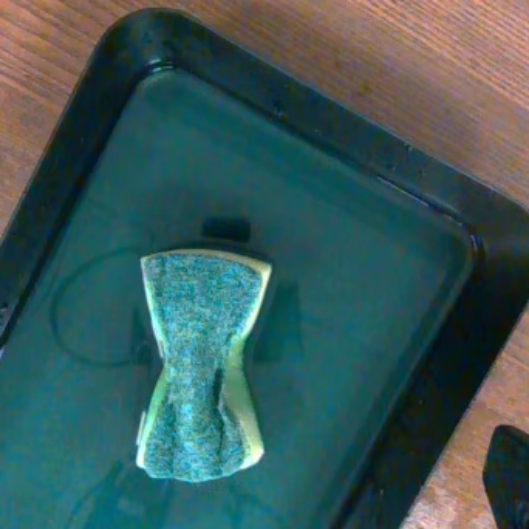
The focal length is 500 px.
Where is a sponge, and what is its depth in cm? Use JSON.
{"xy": [204, 285], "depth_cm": 20.0}
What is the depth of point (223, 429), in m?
0.209
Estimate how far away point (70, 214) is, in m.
0.221
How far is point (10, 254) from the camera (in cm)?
19.2
